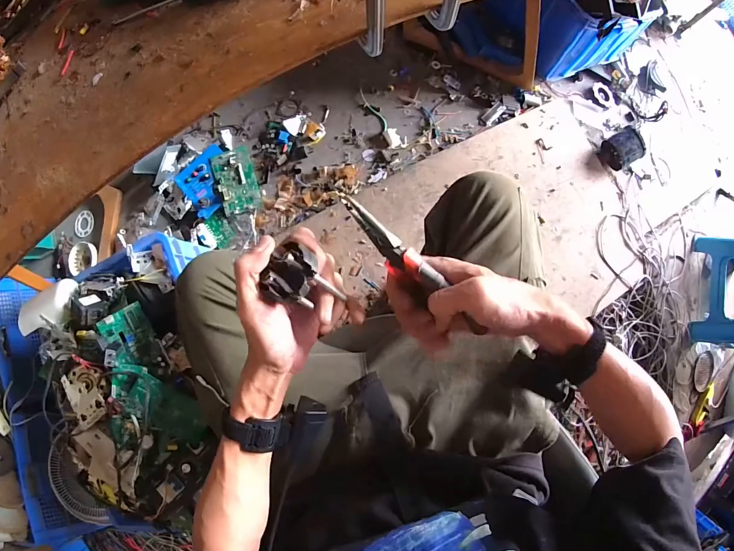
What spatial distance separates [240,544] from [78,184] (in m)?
0.405

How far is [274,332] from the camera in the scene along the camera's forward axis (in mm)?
286

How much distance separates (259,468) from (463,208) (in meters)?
0.415

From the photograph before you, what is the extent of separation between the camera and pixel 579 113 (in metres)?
1.023

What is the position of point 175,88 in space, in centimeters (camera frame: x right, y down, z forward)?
(-16.1, -17.3, 27.1)

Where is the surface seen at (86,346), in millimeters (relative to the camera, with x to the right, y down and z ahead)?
(-515, 131, 539)

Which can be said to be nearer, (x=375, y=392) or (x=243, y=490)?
(x=243, y=490)

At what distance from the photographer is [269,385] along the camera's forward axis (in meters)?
0.309

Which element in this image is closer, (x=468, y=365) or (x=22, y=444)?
(x=468, y=365)

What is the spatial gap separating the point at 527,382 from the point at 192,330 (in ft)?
1.429

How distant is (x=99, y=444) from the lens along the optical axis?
0.468 m

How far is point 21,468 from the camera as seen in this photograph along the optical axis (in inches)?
23.40

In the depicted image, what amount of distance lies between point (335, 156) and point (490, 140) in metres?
0.457

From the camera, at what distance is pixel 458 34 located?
3.034 feet

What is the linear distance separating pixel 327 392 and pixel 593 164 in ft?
3.614

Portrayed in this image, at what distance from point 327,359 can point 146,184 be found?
35.58 inches

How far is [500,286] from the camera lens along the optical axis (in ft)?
0.927

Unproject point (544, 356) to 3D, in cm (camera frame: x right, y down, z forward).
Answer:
(18.3, 7.6, 34.0)

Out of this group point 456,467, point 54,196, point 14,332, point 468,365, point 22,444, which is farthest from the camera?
point 14,332

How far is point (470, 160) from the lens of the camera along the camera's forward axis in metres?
0.983

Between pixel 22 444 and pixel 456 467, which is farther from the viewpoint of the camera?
pixel 22 444

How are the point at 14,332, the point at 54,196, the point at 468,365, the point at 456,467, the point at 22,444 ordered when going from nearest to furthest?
the point at 54,196, the point at 456,467, the point at 468,365, the point at 22,444, the point at 14,332

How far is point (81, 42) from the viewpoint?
270 millimetres
